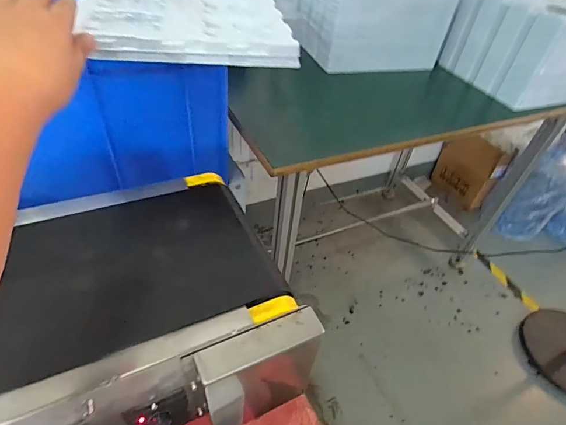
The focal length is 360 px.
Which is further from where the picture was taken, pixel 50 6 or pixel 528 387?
pixel 528 387

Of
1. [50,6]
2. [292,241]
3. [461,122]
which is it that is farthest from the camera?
[461,122]

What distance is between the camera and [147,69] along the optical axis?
1.703ft

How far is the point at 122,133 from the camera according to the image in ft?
1.85

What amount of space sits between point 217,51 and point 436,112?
2.588ft

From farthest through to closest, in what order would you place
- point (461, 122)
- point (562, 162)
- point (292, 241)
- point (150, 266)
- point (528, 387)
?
point (562, 162) → point (528, 387) → point (461, 122) → point (292, 241) → point (150, 266)

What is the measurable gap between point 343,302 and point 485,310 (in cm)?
53.8

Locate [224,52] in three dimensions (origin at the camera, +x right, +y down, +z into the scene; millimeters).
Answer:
(-71, -192, 447)

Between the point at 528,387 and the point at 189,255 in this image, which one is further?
the point at 528,387

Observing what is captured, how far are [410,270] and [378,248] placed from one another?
15.3cm

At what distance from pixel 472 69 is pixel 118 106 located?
33.23 inches

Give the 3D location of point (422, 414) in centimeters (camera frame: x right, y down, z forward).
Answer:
(40.0, 58.3, 97.9)

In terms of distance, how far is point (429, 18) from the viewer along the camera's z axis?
0.88 m

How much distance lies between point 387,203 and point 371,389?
3.123 ft

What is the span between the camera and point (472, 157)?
164.1cm

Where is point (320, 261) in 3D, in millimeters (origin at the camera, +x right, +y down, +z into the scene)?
(148, 197, 1408)

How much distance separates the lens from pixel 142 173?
2.006 feet

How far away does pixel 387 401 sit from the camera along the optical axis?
100.7cm

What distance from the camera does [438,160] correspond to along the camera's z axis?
1.80 m

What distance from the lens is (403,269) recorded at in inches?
55.42

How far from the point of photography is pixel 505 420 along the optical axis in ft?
3.34

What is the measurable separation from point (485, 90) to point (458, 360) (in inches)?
32.63

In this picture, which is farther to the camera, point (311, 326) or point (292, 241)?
point (292, 241)
